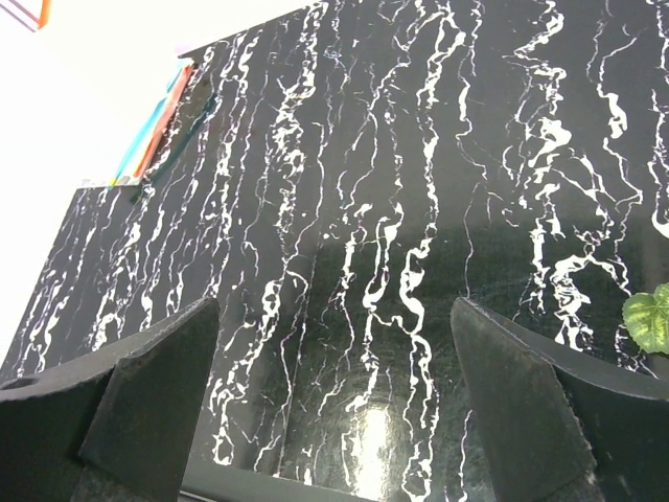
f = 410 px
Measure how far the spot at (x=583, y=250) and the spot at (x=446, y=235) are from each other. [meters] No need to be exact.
0.12 m
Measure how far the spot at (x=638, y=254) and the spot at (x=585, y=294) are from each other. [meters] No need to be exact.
0.05 m
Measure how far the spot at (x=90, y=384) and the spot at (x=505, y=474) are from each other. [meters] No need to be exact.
0.10 m
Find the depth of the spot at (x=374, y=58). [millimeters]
564 mm
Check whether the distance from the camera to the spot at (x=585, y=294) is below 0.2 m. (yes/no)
No
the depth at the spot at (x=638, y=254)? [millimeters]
329 mm
